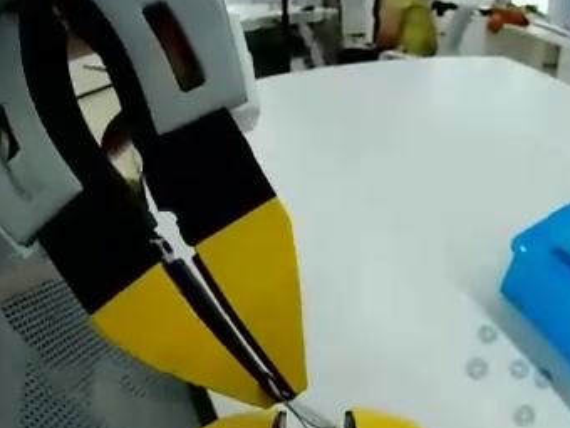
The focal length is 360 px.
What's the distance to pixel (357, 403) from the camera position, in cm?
Maybe 19.8 centimetres.
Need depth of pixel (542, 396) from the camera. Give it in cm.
It's about 17.5 centimetres away.
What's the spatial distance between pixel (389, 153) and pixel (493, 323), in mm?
The distance is about 267 millimetres.
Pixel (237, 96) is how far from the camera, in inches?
2.8 inches, roughly.
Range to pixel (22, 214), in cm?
Depth: 6.3 centimetres.
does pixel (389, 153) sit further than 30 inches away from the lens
No.
